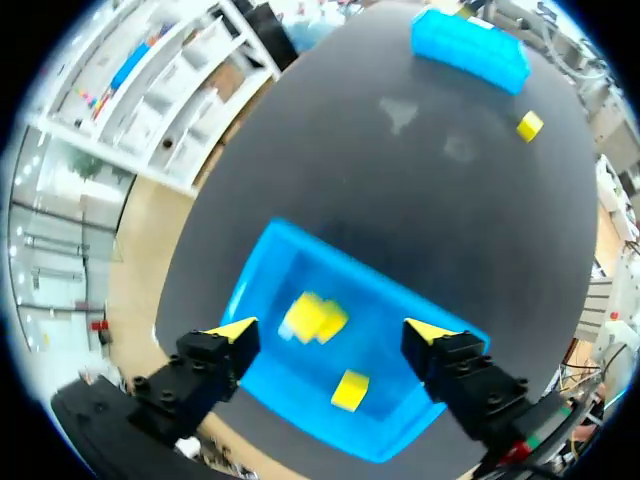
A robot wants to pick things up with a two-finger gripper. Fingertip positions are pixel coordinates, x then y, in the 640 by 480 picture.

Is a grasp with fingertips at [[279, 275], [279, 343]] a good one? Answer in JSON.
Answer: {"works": false, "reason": "misses"}

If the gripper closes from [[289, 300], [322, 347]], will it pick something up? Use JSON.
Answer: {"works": true}

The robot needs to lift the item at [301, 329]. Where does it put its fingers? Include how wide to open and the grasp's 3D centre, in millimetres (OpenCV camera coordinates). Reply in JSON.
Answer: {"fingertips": [[289, 290], [336, 346]], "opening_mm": 74, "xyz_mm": [-17, 74, 201]}

